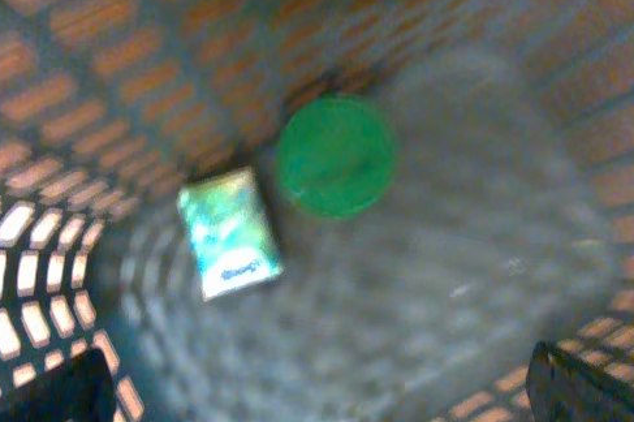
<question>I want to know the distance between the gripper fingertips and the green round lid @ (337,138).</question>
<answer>0.167 m</answer>
